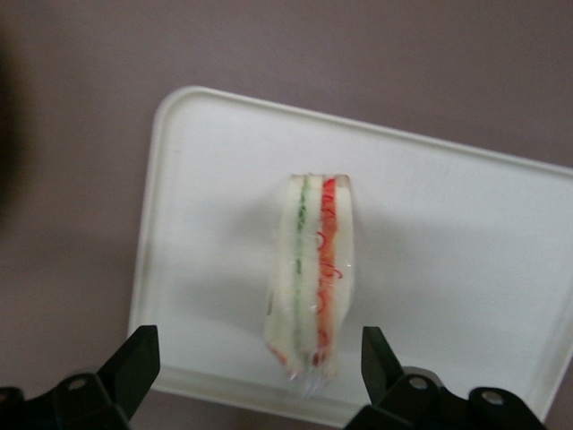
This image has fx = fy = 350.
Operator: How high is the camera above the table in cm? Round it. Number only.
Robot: 28
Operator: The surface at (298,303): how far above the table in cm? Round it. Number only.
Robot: 4
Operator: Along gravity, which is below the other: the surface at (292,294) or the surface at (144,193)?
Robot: surface at (144,193)
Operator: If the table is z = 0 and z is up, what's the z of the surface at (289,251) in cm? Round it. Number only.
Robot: 3
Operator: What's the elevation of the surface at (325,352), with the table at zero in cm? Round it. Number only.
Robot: 5
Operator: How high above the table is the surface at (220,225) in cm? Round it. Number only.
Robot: 0
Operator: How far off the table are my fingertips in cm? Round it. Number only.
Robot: 13
